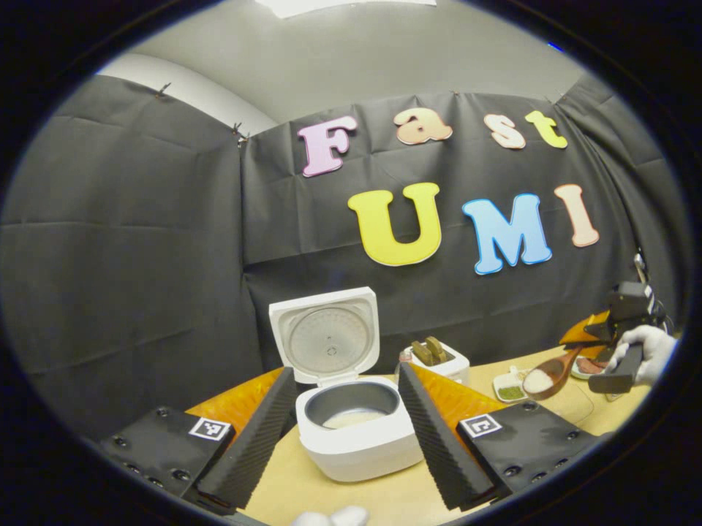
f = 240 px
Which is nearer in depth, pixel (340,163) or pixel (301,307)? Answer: pixel (301,307)
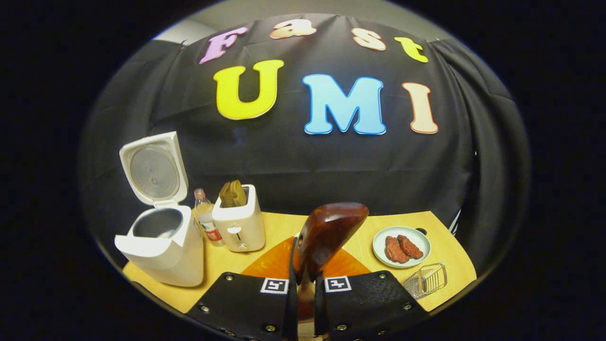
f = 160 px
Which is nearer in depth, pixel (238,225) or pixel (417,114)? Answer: pixel (238,225)
